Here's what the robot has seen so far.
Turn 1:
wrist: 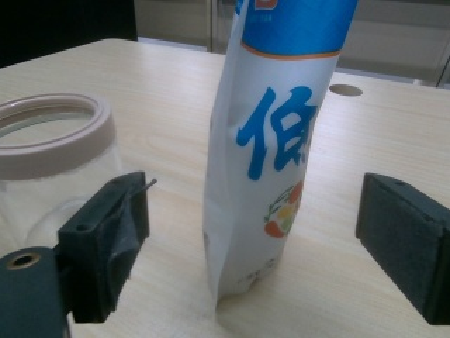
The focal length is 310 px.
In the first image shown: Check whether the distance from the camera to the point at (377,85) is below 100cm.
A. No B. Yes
B
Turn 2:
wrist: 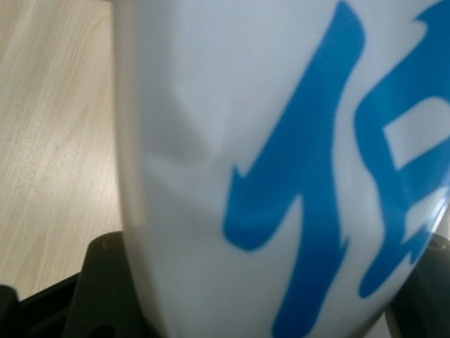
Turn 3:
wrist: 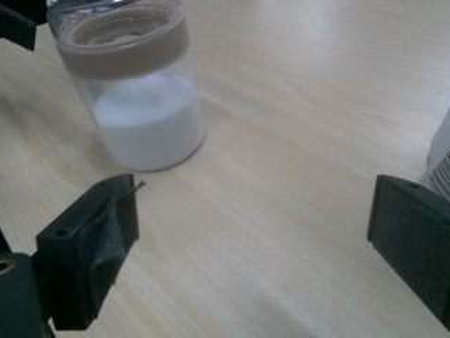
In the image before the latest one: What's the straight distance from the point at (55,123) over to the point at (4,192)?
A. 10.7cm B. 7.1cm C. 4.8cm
C
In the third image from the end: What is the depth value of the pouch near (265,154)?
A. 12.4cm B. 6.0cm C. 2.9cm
A
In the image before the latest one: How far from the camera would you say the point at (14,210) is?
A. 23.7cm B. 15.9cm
B
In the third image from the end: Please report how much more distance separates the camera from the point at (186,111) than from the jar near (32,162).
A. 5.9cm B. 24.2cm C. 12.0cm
B
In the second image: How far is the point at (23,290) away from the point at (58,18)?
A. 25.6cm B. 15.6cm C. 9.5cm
B
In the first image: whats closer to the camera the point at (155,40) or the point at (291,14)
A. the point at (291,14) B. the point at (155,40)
A
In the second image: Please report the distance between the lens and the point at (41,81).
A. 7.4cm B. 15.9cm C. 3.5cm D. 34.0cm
B
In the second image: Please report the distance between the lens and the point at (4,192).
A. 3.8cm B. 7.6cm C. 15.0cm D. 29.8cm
C
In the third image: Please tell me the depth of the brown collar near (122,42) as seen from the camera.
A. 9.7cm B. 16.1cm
B
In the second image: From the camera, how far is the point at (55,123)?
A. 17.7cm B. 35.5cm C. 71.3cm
A
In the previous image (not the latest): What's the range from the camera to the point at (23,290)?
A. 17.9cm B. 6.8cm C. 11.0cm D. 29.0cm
A
